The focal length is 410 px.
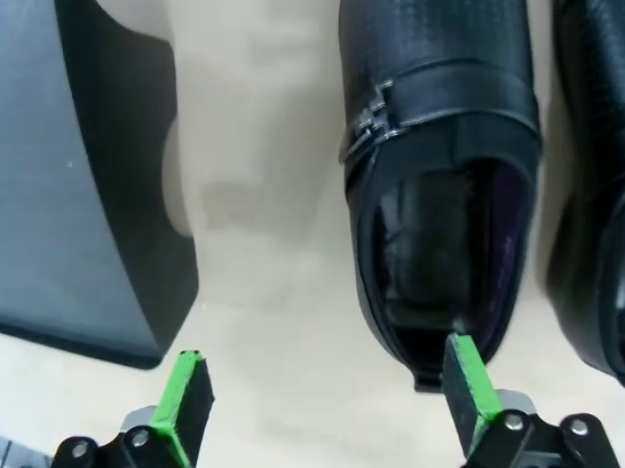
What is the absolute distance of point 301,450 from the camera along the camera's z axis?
13.07 inches

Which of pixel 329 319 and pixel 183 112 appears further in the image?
pixel 329 319

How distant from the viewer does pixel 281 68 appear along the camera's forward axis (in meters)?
0.218

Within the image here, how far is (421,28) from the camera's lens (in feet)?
0.482

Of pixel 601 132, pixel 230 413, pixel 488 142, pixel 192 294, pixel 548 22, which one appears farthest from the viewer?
pixel 230 413

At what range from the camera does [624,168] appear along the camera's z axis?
14.2 centimetres

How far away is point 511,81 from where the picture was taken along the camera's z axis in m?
0.137

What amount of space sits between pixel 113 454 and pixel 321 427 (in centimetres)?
25.9

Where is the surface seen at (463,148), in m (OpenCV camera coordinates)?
(0.052, -0.030, 0.135)

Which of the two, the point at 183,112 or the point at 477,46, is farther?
the point at 183,112

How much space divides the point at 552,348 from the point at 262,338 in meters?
0.214

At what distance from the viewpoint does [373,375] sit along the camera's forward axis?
28.8 cm

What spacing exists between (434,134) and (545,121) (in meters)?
0.117

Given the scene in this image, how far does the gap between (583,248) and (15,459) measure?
3336 mm

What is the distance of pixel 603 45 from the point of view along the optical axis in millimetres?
148

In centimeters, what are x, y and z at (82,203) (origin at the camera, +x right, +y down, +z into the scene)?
(-10.3, -1.5, 16.8)

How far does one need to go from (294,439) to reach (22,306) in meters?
0.244

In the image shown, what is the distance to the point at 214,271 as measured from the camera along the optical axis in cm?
27.3

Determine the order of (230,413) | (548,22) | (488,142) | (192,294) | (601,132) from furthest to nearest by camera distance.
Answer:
(230,413) > (192,294) > (548,22) > (601,132) > (488,142)

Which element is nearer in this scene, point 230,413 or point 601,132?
point 601,132

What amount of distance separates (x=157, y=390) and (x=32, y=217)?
0.681ft

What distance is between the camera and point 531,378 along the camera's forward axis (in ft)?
0.896

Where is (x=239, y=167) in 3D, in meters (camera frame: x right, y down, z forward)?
(-0.043, -0.040, 0.243)
